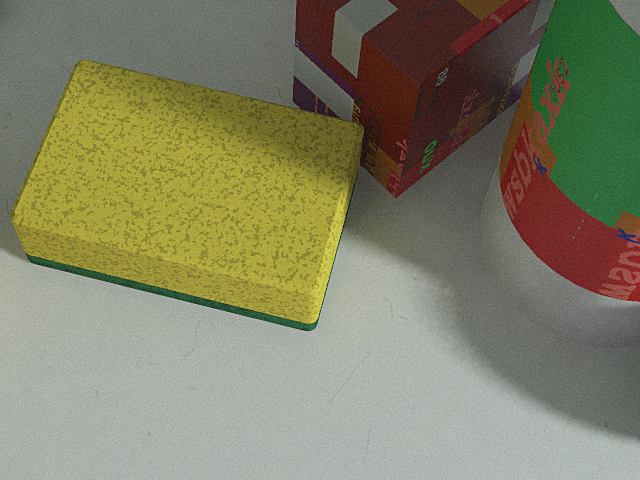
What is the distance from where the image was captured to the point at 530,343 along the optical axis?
392 mm

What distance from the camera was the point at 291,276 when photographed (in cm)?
36.3

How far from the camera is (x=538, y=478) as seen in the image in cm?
37.0

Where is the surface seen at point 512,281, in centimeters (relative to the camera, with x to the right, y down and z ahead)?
(6.8, 1.5, 38.8)

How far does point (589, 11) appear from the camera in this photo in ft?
0.908

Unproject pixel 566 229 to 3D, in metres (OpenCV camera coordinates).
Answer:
(0.076, -0.003, 0.339)

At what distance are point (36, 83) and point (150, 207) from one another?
9.6 cm

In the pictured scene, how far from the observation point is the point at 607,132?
29.3cm

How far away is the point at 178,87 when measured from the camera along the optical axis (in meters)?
0.395

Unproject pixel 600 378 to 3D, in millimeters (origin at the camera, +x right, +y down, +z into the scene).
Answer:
(98, 49, 387)

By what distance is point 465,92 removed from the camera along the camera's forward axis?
387 millimetres

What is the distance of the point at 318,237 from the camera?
0.370m

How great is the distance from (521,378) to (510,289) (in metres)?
0.032

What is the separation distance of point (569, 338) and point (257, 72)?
6.30 inches

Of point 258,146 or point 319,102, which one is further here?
point 319,102

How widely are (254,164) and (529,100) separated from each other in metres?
0.100

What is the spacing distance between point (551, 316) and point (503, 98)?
91mm

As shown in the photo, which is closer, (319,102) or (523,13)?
(523,13)

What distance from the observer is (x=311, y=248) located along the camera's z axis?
1.206 ft

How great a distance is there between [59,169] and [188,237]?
0.052m
